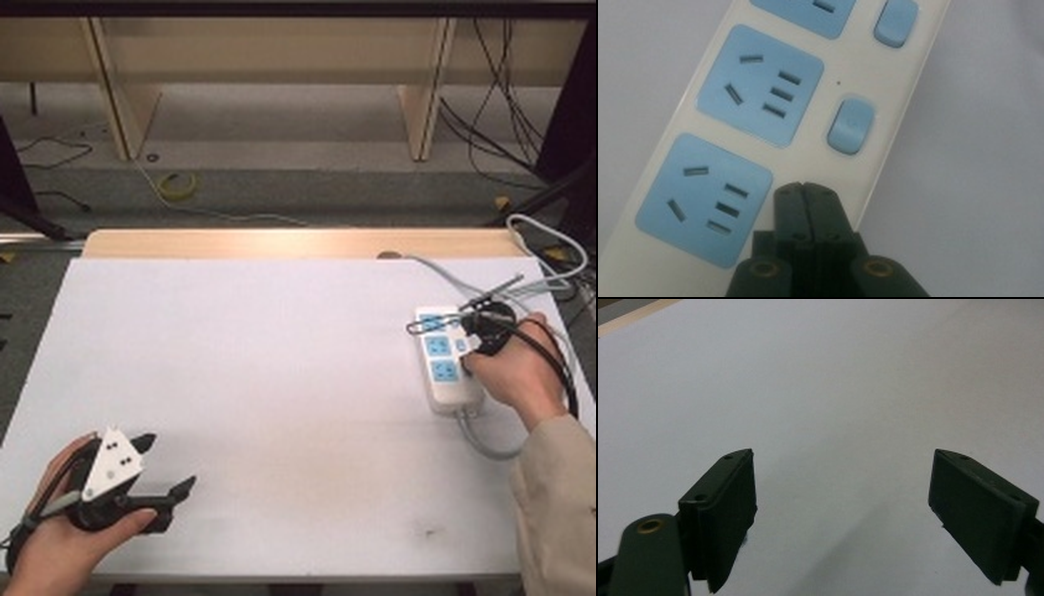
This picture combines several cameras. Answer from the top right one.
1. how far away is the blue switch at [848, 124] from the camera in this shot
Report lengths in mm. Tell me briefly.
From where the picture was taken, the blue switch at [848, 124] is about 109 millimetres away.
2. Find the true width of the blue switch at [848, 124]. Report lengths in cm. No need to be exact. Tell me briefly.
The physical width of the blue switch at [848, 124] comes out to 1 centimetre.
